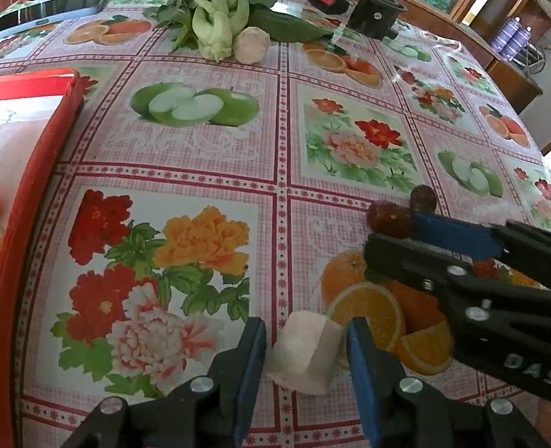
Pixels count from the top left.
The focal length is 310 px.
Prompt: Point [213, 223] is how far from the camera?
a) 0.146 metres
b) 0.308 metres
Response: a

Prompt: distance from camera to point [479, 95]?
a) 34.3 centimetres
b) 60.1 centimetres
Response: a

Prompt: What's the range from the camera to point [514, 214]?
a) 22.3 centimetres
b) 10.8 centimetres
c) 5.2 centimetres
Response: a

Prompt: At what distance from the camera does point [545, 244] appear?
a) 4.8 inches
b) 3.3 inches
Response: a

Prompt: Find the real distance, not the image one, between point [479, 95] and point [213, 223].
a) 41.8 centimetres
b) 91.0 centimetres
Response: a

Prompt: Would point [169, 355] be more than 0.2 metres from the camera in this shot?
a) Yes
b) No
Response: b

